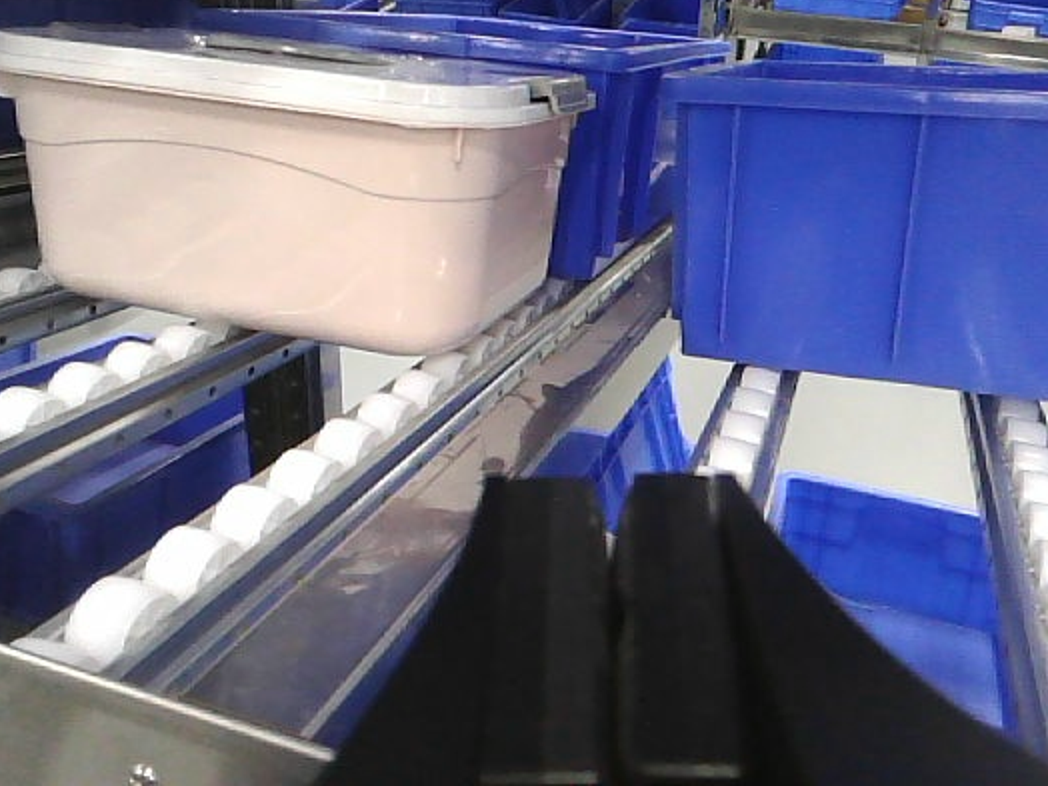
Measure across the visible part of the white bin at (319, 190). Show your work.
Actual size ≈ 29.2 cm
Edge pixels: (27, 150), (554, 223)
Size in the image = sqrt((554 - 27)^2 + (223 - 150)^2) = 532 px
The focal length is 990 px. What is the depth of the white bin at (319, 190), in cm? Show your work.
Distance = focal length * actual size / size in the image = 990 * 29.2 / 532 = 54.3 cm
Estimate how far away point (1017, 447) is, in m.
0.502
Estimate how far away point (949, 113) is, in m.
0.512
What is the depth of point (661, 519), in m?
0.105
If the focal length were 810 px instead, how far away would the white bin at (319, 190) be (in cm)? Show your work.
Distance = focal length * actual size / size in the image = 810 * 29.2 / 532 = 44.5 cm
